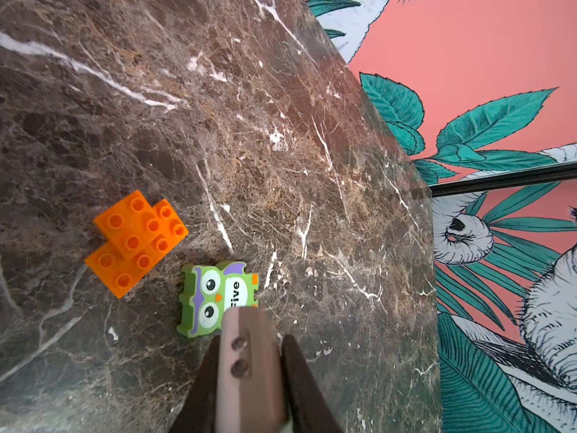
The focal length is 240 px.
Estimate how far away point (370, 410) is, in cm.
37.6
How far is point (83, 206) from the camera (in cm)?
15.8
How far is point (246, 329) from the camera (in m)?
0.081
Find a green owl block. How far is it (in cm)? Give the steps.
Position in the image: (219, 287)
Opposite edges: (178, 298), (257, 301)
Apparent size = √((257 - 178)² + (301 - 298)²) = 79 px
Real size ≈ 7.0 cm
Distance from the camera = focal length × real size / apparent size = 240 × 7.0 / 79 = 21.3 cm
